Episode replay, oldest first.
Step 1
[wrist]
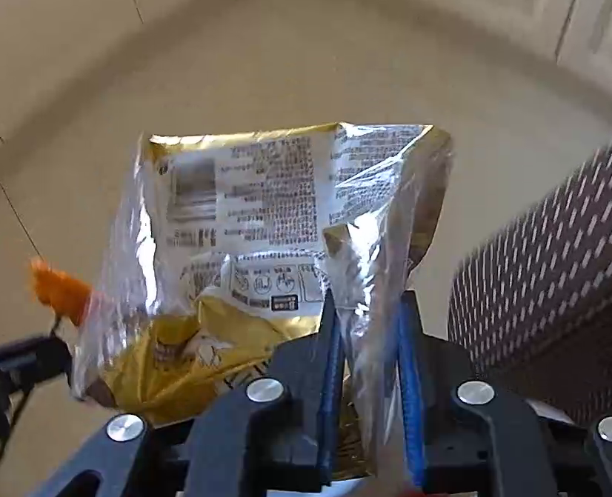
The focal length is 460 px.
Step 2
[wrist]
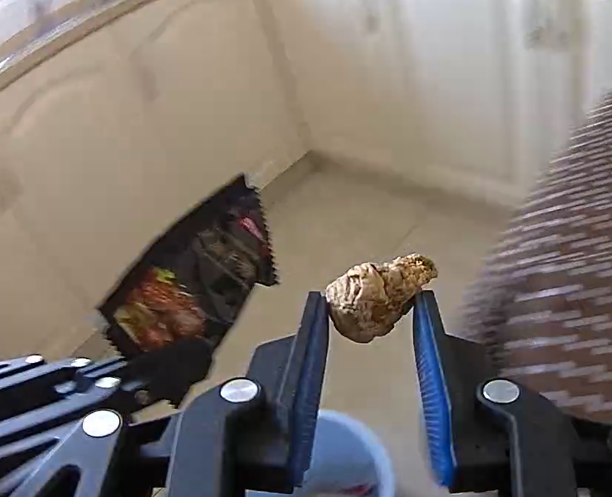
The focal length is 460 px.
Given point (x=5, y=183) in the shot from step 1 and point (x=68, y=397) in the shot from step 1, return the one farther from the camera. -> Point (x=5, y=183) in the shot from step 1
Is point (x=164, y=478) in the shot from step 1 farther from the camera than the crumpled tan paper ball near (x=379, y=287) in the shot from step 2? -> No
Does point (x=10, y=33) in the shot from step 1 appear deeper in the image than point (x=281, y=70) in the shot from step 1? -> No
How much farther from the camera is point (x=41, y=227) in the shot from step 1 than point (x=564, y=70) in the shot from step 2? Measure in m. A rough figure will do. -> 0.13m
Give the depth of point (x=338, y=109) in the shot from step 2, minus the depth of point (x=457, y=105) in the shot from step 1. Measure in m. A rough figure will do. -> 0.43m
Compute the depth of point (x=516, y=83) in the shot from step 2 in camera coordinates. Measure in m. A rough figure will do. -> Approximately 0.80m
